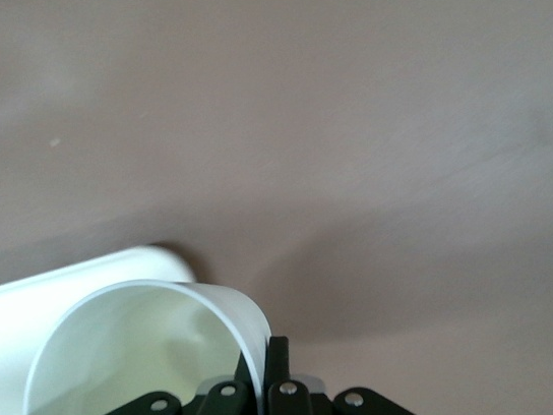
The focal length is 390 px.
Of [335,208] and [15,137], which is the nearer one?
[335,208]

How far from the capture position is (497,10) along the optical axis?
229 millimetres

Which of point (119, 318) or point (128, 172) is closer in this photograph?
point (119, 318)

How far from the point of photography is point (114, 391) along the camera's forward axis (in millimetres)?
157

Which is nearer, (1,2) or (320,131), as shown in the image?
(320,131)

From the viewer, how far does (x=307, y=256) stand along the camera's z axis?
0.808ft

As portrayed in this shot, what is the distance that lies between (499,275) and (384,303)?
0.071m

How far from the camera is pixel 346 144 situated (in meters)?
0.242

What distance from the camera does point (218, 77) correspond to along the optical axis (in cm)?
25.2

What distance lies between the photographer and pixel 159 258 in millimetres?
252

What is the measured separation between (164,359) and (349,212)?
133mm

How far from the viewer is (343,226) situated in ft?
0.798

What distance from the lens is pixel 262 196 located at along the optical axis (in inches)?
9.82

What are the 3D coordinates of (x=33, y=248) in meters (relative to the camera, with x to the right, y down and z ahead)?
(-0.165, 0.028, 0.271)

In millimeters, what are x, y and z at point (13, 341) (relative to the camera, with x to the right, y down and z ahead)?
(-180, 92, 273)

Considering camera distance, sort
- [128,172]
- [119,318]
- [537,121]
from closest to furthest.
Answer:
[119,318] < [537,121] < [128,172]

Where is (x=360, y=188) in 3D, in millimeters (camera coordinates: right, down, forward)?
(52, -12, 241)

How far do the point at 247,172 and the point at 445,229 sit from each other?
0.417 feet

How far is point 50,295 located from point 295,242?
0.169 metres

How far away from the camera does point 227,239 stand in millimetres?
253

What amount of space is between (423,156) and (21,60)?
271mm

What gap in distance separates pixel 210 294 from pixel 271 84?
14.9 centimetres

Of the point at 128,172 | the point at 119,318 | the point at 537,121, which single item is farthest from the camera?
the point at 128,172
